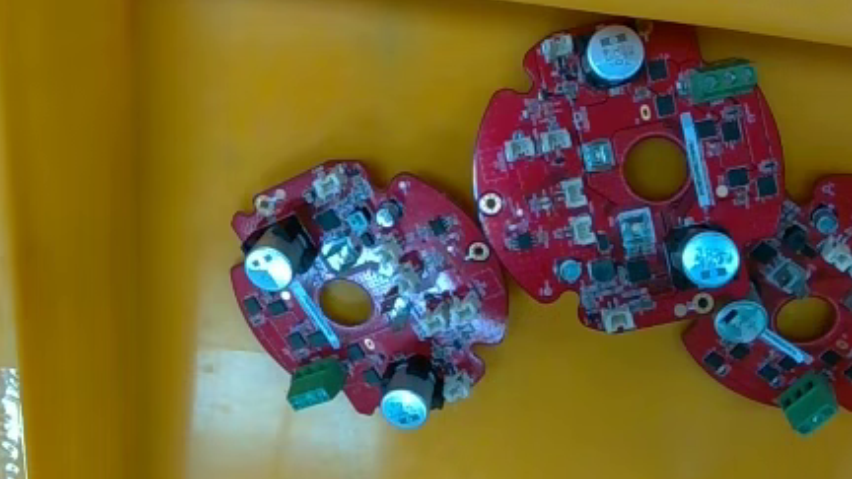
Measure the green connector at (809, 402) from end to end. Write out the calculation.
Actual span ≈ 1.8 cm
Opposite edges: (788, 418), (831, 387)
Apparent span = sqrt((831 - 788)^2 + (418 - 387)^2) = 53 px
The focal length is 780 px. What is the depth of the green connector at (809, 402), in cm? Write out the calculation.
Depth = focal length * actual span / apparent span = 780 * 1.8 / 53 = 26.5 cm
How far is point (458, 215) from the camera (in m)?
0.236
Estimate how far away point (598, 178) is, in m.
0.230
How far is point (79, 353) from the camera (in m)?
0.234
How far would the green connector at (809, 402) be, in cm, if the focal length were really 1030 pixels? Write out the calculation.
Depth = focal length * actual span / apparent span = 1030 * 1.8 / 53 = 35.0 cm
